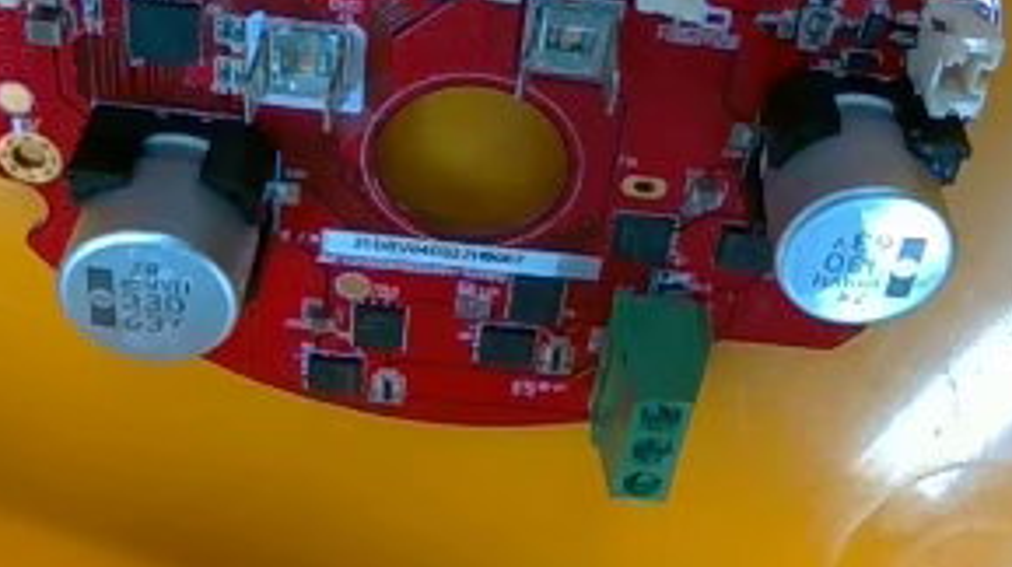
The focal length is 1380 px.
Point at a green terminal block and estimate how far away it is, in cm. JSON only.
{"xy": [653, 369], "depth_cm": 13.6}
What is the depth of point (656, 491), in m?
0.140
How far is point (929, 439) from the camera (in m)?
0.162
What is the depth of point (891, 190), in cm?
11.5
